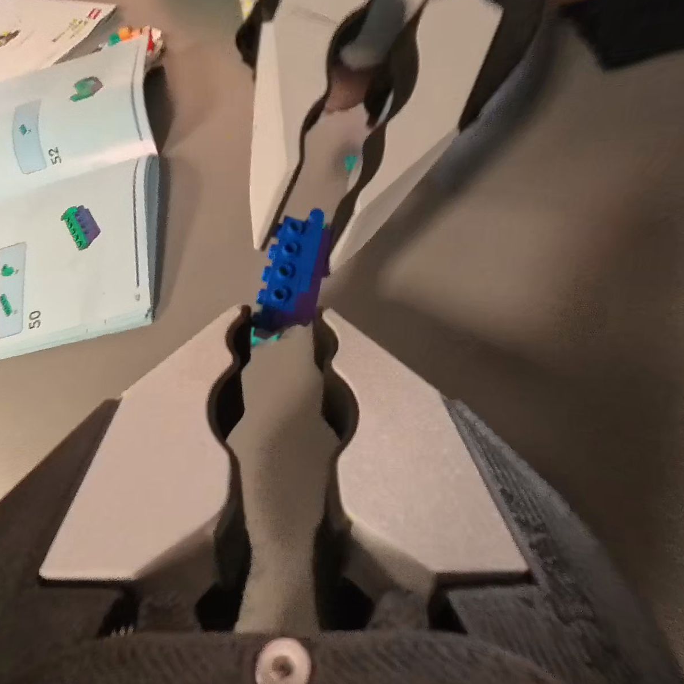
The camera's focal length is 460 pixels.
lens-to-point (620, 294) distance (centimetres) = 18.9
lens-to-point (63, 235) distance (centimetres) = 22.8
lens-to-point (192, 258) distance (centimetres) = 22.6
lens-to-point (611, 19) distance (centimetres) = 24.2
